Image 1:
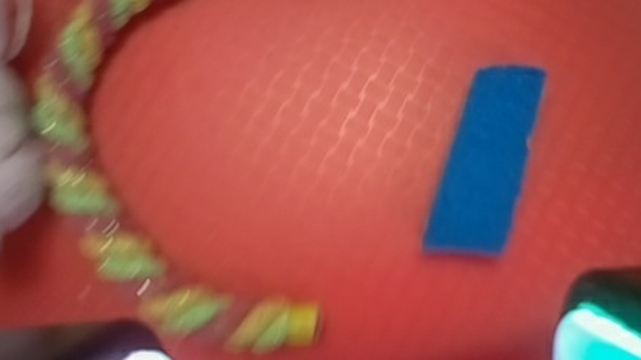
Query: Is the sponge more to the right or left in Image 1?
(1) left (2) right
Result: 2
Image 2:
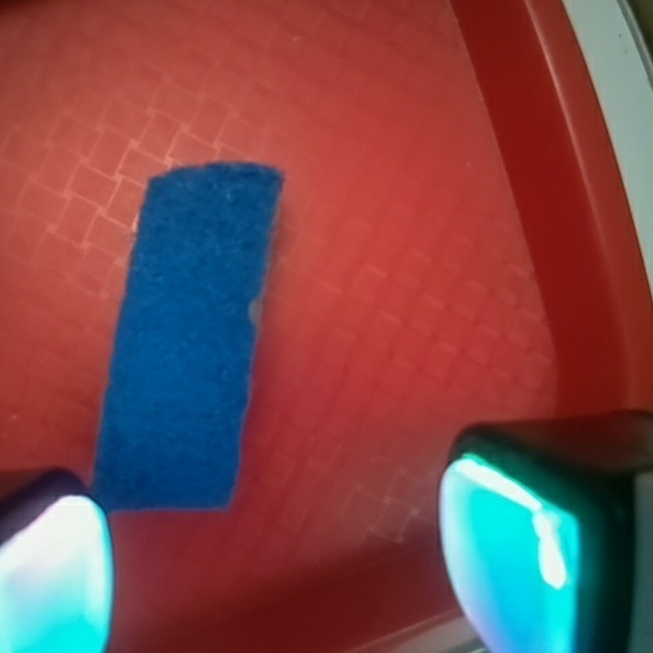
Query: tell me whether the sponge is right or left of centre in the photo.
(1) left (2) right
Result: 1
